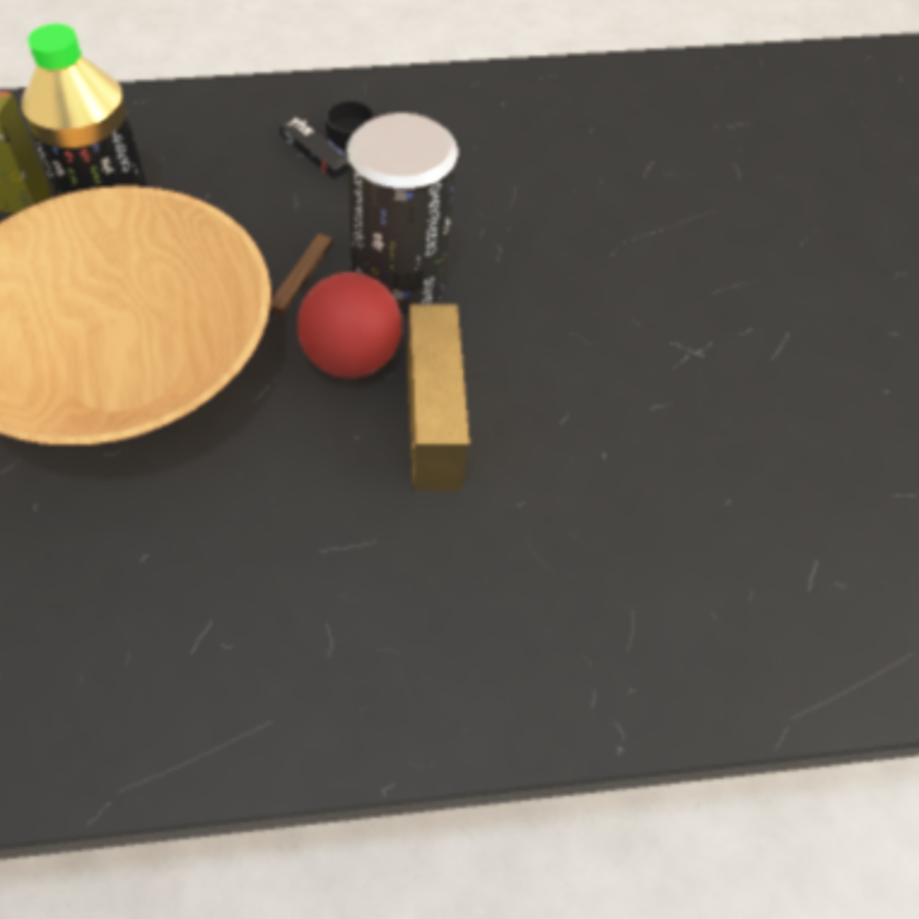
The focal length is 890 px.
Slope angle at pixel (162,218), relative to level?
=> 51 degrees.
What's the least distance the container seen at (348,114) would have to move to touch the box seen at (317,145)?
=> 0.7cm.
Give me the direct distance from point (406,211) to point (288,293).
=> 12.4cm.
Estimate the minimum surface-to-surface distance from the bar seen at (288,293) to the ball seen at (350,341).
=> 3.3cm.
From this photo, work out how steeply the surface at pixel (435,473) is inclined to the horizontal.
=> 90 degrees.
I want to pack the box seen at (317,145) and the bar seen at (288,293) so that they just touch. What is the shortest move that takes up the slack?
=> 6.5cm.
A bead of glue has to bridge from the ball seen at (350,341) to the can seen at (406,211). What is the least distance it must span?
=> 0.8cm.
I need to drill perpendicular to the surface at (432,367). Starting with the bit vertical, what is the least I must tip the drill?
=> 0 degrees.
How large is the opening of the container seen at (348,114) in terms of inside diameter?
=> 3.7cm.
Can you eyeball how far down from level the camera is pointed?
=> 58 degrees.
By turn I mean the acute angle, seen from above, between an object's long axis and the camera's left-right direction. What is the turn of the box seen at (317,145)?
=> 47 degrees.
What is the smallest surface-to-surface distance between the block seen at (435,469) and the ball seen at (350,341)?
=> 0.5cm.
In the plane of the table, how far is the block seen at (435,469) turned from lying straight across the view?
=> 86 degrees.
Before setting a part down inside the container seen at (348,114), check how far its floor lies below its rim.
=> 1.5cm.
